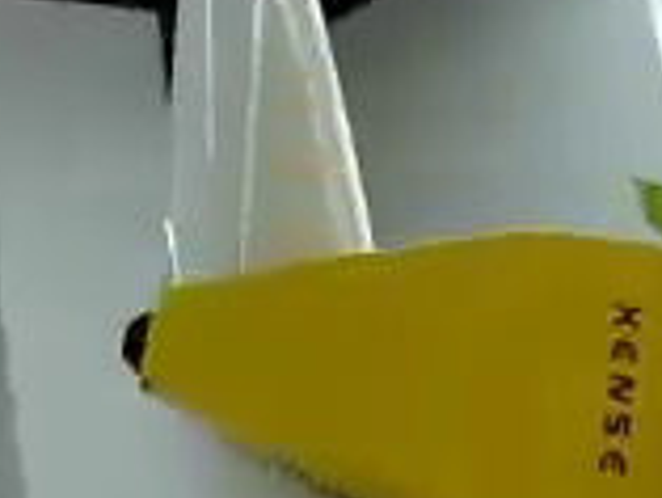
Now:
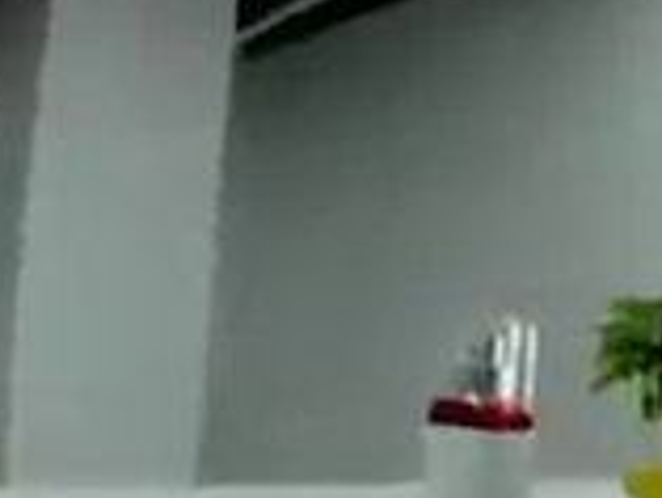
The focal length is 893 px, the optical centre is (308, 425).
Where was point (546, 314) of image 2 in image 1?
hidden
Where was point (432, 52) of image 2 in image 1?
[362, 77]
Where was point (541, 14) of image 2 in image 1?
[459, 16]
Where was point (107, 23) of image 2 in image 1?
[41, 120]
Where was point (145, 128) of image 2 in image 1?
[101, 215]
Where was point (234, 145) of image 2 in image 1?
hidden
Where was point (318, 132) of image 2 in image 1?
hidden
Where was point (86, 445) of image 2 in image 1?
out of view
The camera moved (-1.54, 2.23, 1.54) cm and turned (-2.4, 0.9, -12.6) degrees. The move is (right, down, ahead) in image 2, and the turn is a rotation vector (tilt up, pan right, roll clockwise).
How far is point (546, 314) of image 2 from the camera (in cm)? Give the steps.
Match in image 1: hidden, so can't triangulate
Estimated depth ≈ 278.0 cm
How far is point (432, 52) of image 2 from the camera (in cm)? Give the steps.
Match in image 1: (362, 77)
Lens distortion: too large to triangulate
Estimated depth ≈ 325.9 cm
